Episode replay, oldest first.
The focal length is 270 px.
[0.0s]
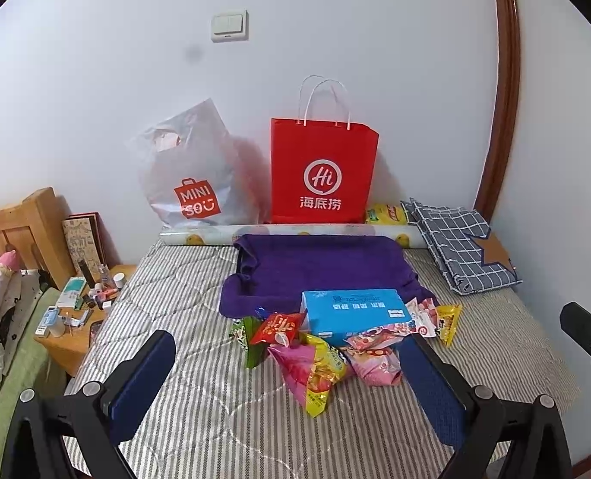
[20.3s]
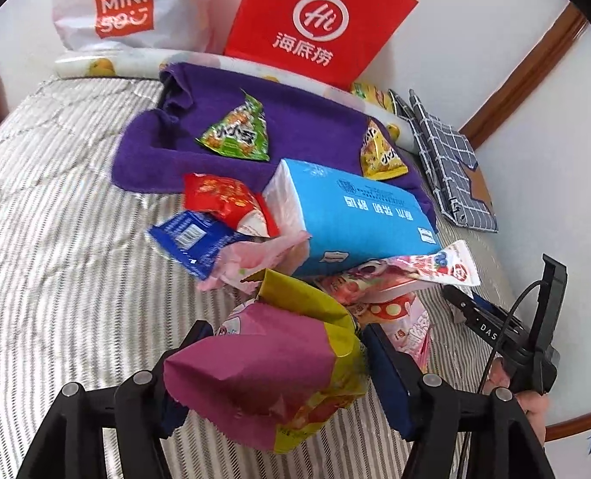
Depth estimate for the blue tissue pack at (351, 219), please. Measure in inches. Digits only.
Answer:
7.1
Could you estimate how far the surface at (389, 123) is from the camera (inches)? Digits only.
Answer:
17.2
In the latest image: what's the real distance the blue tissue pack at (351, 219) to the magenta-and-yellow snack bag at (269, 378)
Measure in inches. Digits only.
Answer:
5.2
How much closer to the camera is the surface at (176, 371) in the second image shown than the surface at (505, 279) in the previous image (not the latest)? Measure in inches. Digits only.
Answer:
17.0
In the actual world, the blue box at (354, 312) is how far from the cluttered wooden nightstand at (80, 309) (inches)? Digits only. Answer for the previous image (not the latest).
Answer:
30.0
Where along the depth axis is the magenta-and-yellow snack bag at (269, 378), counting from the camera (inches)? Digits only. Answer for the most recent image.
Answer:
2.8
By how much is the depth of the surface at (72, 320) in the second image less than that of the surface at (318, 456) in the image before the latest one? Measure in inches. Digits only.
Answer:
4.2
